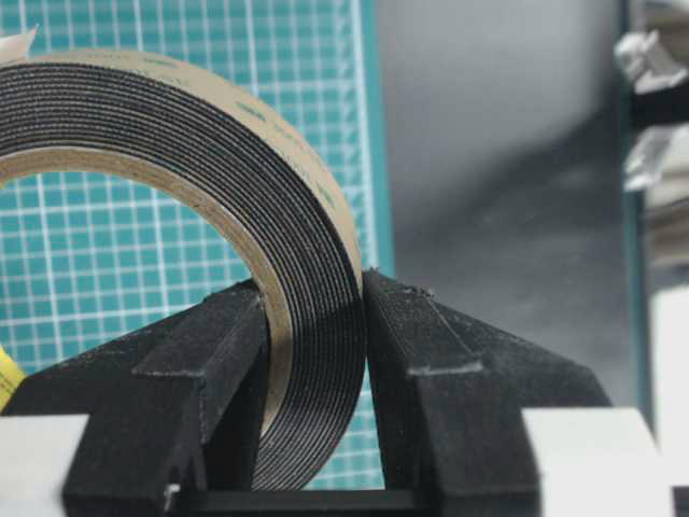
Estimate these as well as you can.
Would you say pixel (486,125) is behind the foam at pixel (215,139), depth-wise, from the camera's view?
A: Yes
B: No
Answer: A
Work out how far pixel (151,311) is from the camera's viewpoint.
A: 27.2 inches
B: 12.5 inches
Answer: B
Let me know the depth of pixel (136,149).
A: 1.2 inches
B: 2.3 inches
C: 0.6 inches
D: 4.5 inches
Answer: D
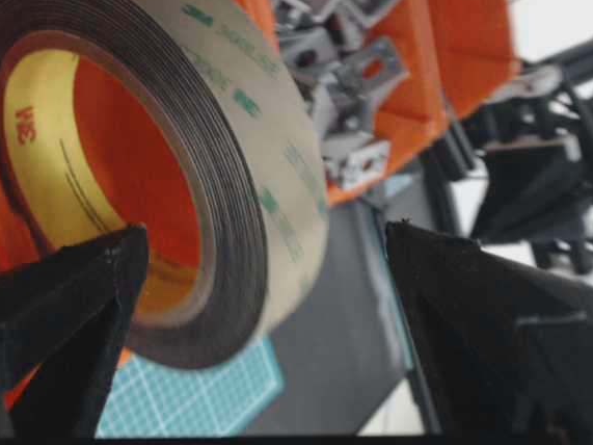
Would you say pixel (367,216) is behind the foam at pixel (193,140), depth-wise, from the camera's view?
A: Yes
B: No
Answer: A
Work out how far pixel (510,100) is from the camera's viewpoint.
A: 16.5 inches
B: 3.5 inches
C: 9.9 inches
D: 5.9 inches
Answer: A
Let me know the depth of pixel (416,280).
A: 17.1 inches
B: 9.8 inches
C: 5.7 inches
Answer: C
